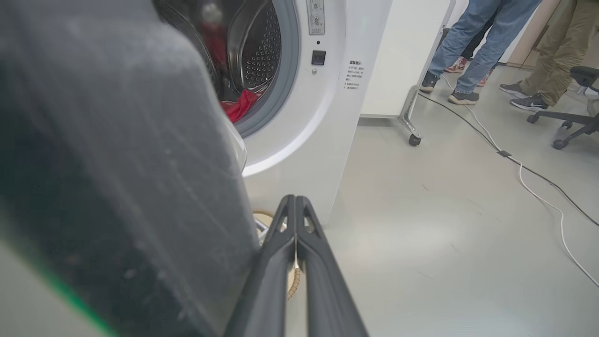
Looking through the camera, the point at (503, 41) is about 131.6cm away.
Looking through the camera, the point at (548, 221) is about 81.2cm away.
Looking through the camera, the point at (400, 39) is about 89.7cm away.
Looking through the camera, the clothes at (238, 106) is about 44.2cm away.
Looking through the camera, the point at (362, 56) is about 34.8cm away.
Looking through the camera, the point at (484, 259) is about 66.0cm away.
